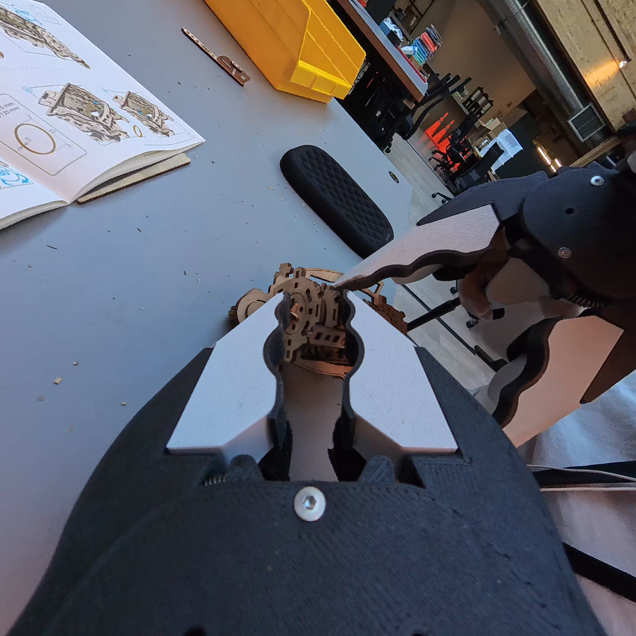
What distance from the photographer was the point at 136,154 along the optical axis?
18.1 cm

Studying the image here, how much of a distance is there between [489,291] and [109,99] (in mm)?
302

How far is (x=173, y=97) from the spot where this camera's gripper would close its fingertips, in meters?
0.265

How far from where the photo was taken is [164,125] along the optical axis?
22.7 centimetres

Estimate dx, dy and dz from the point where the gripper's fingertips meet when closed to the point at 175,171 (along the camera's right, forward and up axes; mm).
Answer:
(-115, 64, 105)

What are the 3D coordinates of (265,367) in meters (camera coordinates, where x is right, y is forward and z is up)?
(-0.017, 0.086, -0.016)

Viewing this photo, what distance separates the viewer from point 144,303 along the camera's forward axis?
0.155 m

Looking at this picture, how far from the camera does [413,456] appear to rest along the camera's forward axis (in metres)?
0.062

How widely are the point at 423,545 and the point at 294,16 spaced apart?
54.1cm

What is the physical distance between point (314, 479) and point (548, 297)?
0.583ft

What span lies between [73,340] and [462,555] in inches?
6.54

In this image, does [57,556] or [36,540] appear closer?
[57,556]

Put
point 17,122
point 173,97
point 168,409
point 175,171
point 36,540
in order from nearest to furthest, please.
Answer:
1. point 168,409
2. point 36,540
3. point 17,122
4. point 175,171
5. point 173,97

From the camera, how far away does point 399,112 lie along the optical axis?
5.722 feet

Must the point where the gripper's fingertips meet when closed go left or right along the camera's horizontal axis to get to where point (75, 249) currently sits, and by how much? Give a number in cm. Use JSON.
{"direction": "left", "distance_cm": 13.2}

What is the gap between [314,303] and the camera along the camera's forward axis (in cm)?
14.4

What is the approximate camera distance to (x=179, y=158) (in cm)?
22.2

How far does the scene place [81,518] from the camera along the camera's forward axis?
52 mm

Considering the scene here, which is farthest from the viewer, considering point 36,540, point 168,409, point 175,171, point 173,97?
point 173,97

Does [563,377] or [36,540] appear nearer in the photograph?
[36,540]

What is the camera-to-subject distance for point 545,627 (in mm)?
37

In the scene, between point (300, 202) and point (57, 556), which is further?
point (300, 202)

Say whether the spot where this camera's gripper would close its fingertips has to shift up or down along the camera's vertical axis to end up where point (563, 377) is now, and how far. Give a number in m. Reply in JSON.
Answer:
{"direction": "down", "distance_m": 0.043}

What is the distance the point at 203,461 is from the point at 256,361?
33 mm

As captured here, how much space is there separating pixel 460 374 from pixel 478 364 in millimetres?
416

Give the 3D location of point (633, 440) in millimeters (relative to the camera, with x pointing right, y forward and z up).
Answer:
(224, 189, -87)

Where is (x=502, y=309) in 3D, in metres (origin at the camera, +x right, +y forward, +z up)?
(0.134, 0.195, 0.006)
